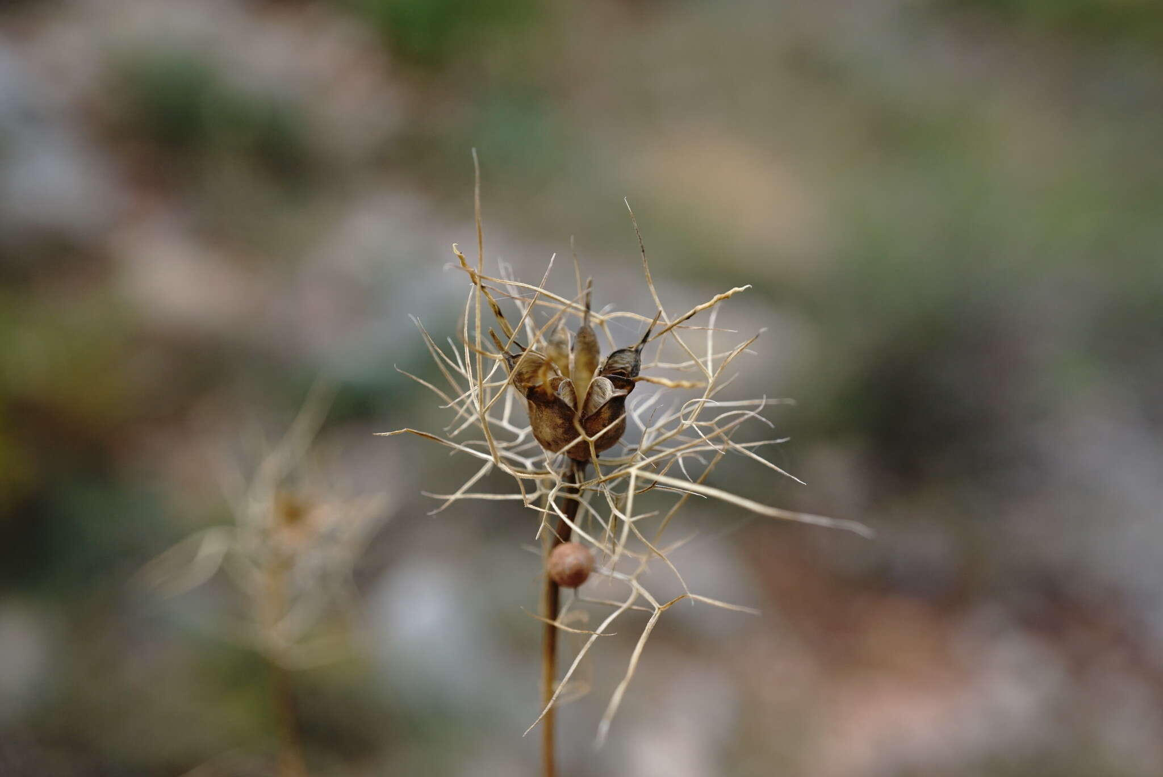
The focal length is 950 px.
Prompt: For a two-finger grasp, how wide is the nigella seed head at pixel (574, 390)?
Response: 1.5 centimetres

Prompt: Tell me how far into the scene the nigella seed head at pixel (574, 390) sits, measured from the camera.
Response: 12.3 centimetres

